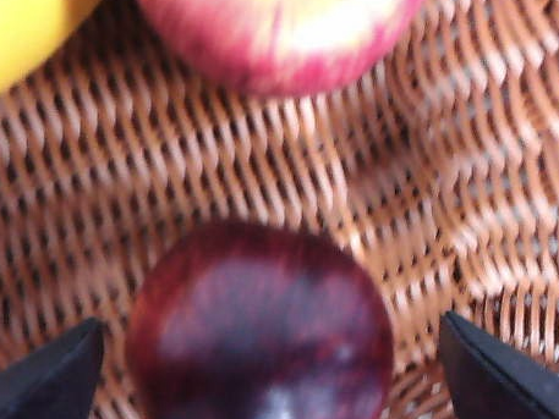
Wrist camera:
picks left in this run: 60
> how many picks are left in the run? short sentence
There are 60 picks left in this run.
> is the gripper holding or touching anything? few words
nothing, fingers are open
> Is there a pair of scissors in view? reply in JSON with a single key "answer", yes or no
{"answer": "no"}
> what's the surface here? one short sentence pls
It's a brown woven wicker surface.
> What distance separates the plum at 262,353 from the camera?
Around 106mm.
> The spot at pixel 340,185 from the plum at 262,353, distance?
They're about 78mm apart.
